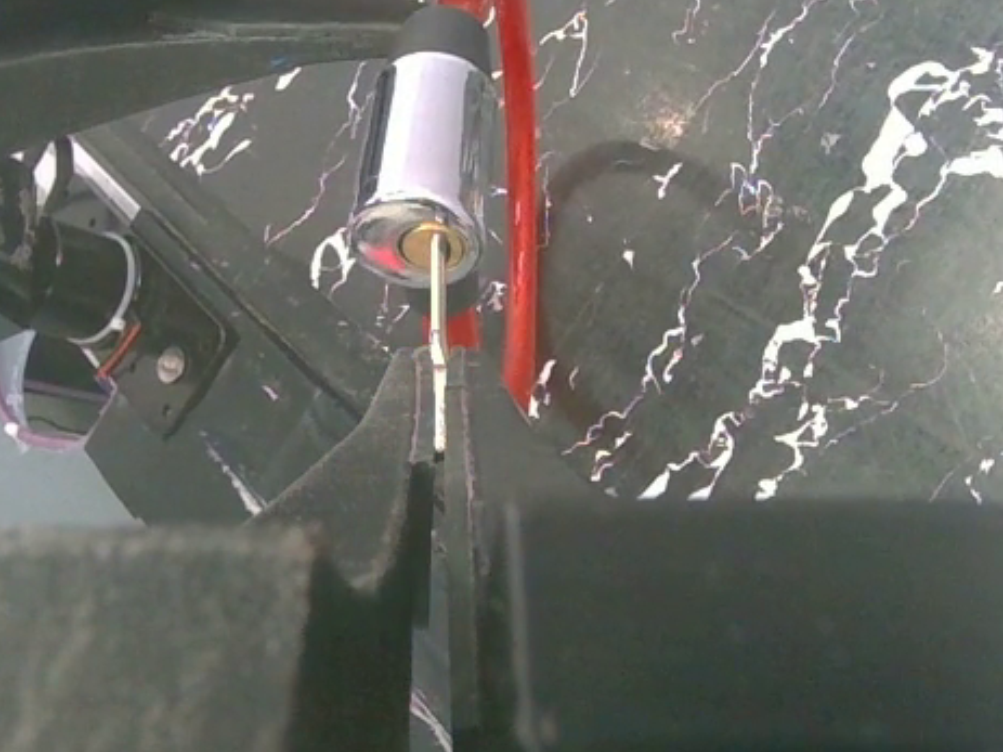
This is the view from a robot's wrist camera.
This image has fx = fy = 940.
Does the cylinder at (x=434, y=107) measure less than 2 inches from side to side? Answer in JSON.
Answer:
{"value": true}
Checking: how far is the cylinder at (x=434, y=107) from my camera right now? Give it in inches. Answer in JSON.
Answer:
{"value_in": 6.6}
